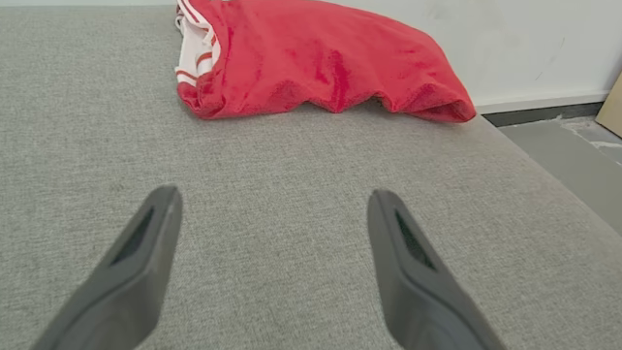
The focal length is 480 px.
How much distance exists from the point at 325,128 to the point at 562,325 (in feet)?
0.540

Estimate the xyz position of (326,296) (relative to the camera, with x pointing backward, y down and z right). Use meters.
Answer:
(-0.218, 0.053, 0.006)

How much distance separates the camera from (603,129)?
1159 millimetres

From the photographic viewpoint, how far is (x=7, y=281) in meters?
0.187

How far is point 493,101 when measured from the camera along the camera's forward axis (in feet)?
3.349

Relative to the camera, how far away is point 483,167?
0.319m

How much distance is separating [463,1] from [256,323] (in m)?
0.765

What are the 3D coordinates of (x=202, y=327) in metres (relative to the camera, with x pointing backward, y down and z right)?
(-0.194, 0.061, -0.043)

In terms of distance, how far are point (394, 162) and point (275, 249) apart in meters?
0.107

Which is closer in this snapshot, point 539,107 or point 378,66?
point 378,66

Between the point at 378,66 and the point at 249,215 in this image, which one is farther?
the point at 378,66

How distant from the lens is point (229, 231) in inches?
9.06

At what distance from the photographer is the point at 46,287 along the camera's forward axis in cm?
18.9

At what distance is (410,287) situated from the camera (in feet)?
0.274

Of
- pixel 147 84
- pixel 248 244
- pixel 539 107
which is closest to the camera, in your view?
pixel 248 244

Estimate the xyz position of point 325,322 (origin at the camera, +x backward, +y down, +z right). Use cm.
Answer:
(-20.9, 6.2, 0.5)

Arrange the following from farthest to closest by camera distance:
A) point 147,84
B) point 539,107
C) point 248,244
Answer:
1. point 539,107
2. point 147,84
3. point 248,244

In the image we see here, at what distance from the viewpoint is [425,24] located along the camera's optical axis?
816 mm

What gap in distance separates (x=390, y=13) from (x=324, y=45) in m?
0.482

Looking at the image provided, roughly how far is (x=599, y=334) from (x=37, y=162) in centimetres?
28.7

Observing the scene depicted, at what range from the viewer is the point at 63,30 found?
1.175ft

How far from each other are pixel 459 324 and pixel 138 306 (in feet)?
0.169

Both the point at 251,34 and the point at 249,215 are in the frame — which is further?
the point at 251,34
